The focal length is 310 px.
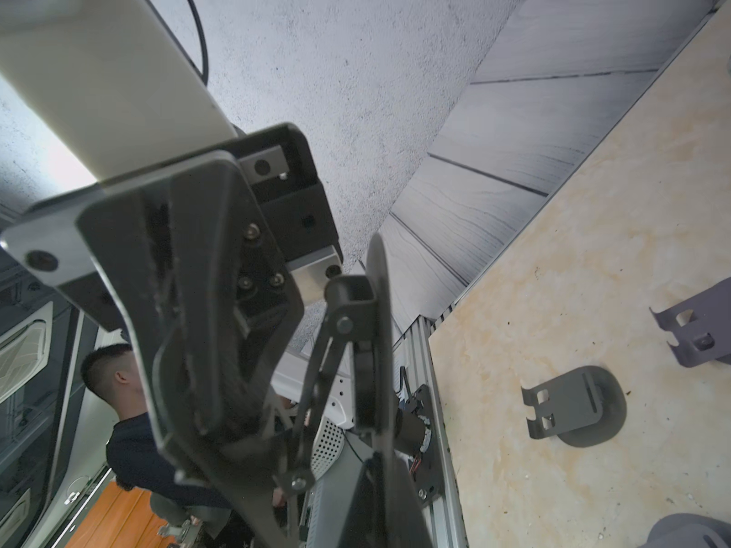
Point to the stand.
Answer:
(375,332)

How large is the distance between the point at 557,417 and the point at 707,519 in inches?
4.82

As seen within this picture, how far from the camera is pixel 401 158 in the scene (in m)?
0.591

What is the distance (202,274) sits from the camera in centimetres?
9.0

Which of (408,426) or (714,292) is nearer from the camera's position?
(714,292)

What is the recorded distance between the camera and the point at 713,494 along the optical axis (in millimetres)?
192

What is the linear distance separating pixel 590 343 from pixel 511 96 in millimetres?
416

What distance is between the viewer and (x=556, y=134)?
547 mm

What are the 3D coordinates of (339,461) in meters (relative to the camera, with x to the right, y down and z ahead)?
(-0.060, 0.426, 0.729)

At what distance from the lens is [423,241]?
0.660 m

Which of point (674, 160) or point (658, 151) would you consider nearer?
point (674, 160)

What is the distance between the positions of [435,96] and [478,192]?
0.596 ft

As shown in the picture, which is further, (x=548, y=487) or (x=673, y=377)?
(x=548, y=487)

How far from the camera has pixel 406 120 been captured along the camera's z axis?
0.563 meters

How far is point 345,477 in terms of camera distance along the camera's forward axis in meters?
0.672

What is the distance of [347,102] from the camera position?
0.556 m

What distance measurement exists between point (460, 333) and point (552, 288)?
18.0 cm

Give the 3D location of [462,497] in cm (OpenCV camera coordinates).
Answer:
(12.7, 27.1, 37.6)
